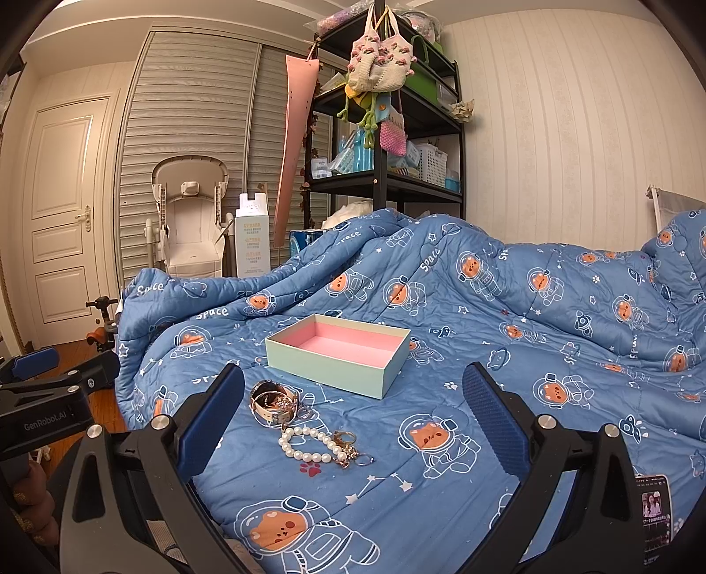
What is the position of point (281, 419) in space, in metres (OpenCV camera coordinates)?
(-0.083, 0.159, 0.286)

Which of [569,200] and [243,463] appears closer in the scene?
[243,463]

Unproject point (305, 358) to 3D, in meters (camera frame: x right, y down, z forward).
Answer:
(-0.068, 0.107, 0.380)

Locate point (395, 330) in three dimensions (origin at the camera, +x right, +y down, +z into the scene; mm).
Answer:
(76, 79, 471)

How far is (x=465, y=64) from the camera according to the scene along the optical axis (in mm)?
1205

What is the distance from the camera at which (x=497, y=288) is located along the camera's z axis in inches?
23.12

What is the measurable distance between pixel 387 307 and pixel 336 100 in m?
1.03

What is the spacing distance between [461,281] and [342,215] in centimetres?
59.6

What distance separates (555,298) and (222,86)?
2.06 m

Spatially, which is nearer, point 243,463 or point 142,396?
point 243,463

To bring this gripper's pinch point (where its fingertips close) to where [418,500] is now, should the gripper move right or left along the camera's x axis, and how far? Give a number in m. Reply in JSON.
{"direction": "right", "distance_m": 0.058}

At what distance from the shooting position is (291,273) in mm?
728

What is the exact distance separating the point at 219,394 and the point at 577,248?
2.913 feet

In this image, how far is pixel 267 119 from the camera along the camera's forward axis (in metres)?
1.61

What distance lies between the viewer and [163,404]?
0.941ft

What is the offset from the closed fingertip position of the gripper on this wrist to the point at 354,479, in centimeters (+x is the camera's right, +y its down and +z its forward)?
(0.1, 14.6, 7.8)

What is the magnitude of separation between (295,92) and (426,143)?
0.68 m

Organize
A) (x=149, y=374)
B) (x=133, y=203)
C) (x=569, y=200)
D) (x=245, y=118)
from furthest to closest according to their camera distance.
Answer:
(x=245, y=118), (x=133, y=203), (x=569, y=200), (x=149, y=374)

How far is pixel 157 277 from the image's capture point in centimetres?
48.0

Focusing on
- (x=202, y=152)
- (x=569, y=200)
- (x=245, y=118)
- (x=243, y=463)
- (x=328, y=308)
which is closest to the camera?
(x=243, y=463)

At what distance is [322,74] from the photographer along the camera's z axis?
68.62 inches

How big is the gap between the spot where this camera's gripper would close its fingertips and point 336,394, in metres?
0.25

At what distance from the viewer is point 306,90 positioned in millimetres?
1030

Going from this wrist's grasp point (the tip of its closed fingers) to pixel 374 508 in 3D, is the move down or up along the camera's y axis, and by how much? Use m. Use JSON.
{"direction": "down", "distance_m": 0.155}

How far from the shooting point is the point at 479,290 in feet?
2.00

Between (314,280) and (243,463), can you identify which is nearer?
(243,463)

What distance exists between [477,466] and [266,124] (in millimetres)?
2070
